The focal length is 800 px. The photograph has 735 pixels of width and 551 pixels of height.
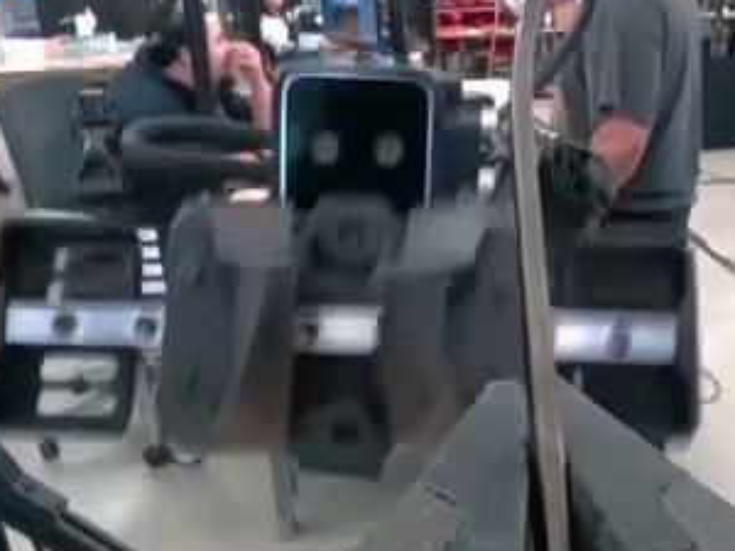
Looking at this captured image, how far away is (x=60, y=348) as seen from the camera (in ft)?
0.658

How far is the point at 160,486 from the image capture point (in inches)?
97.37

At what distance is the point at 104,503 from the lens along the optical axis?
241.9cm

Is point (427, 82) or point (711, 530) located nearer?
point (711, 530)

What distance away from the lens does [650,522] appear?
0.065m

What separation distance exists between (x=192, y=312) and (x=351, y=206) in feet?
0.183

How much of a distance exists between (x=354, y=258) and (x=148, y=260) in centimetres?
5.5

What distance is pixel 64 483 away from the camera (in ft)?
8.341

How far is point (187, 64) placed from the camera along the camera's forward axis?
86.93 inches

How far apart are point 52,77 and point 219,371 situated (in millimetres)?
2457

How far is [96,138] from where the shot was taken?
192.4 cm

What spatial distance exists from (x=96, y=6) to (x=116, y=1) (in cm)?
11.3

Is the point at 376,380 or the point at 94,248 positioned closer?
the point at 376,380

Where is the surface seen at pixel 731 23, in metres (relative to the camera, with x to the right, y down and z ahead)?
(2.625, -1.820, 5.573)

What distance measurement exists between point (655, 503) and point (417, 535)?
0.070 ft

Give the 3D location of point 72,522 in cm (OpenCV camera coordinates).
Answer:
(-18.9, 16.0, 52.5)

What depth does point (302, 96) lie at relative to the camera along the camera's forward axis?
0.731 ft

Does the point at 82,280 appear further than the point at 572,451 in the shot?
Yes

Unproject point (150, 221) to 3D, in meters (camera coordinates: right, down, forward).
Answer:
(-0.058, -0.014, 0.221)

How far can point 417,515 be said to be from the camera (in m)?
0.069

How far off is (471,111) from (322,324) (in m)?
0.088

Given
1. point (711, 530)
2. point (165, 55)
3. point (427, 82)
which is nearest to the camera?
point (711, 530)

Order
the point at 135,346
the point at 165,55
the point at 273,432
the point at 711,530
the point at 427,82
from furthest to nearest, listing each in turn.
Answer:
1. the point at 165,55
2. the point at 427,82
3. the point at 135,346
4. the point at 273,432
5. the point at 711,530
